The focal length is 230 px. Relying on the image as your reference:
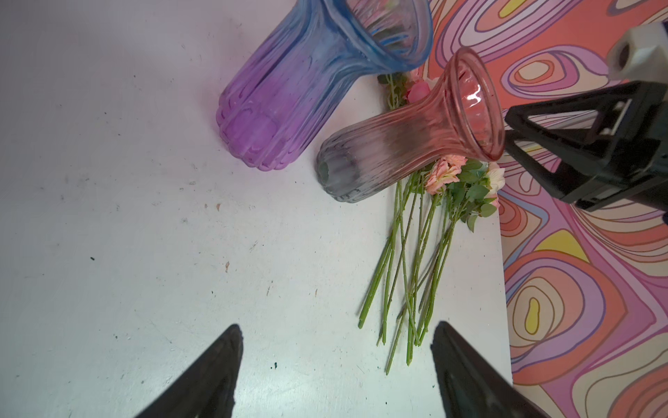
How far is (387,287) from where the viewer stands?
1.308ft

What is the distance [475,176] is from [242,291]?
0.539m

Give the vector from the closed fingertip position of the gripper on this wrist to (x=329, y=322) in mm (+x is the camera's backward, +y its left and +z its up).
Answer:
(-234, 9, -103)

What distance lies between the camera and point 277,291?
0.958ft

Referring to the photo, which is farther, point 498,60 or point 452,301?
point 498,60

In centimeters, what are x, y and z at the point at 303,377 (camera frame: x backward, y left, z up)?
(-29.4, 4.1, -20.2)

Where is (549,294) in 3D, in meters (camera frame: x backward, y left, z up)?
(-0.657, -0.601, -0.235)

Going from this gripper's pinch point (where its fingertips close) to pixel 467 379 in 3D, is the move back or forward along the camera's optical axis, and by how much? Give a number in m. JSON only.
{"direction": "back", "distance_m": 0.023}

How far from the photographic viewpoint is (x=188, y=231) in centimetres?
24.5

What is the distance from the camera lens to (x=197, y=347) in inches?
9.24

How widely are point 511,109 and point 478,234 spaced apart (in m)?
0.512

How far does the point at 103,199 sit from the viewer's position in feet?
0.692

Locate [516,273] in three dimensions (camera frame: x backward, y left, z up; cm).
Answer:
(-73.0, -56.4, -20.0)

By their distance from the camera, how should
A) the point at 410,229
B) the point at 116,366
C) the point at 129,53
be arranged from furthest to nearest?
the point at 410,229 → the point at 129,53 → the point at 116,366

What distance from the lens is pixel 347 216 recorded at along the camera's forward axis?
0.377 metres

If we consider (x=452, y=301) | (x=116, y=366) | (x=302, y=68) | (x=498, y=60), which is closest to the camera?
(x=302, y=68)

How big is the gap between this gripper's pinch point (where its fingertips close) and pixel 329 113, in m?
0.180

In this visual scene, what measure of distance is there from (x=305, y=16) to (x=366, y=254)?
316mm

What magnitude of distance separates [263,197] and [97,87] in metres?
0.181

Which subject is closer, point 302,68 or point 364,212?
point 302,68

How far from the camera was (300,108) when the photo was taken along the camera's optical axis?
0.199m

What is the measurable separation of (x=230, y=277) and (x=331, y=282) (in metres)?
0.138

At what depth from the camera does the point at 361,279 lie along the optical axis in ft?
1.228

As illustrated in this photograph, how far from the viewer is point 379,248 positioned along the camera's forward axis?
0.409 metres

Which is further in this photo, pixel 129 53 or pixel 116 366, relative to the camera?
pixel 129 53

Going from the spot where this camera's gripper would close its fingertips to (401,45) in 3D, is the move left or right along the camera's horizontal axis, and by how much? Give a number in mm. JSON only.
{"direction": "right", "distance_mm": 45}

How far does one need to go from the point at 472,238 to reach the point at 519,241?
259mm
